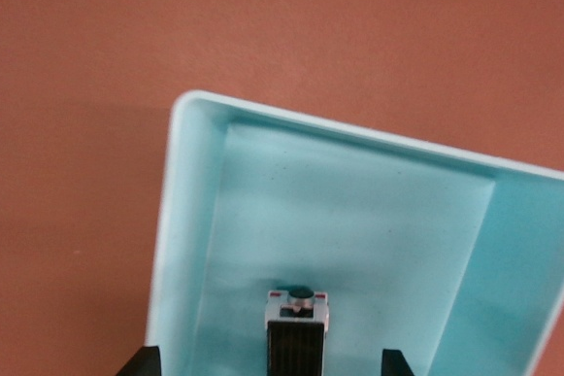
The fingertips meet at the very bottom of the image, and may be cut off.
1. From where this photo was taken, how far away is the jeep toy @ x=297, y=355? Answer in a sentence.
The jeep toy @ x=297, y=355 is at a depth of 0.275 m.
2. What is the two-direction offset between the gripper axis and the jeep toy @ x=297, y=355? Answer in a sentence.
The alignment correction needed for the jeep toy @ x=297, y=355 in the end effector's frame is 0.010 m right and 0.050 m down.
